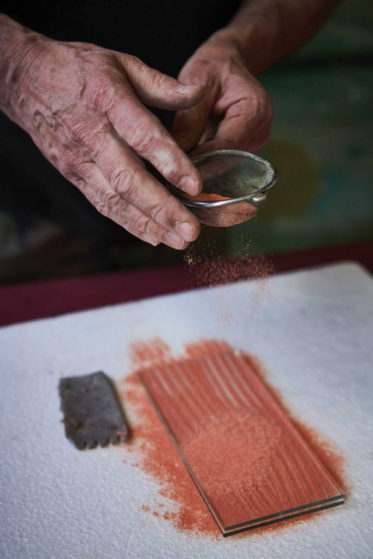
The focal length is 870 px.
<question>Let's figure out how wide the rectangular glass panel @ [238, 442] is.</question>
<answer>3.0 inches</answer>
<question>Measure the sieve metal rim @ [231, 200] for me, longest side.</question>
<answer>2.6 inches</answer>
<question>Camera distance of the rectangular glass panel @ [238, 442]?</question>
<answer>22.7 inches</answer>
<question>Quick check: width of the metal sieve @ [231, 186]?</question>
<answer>2.4 inches</answer>
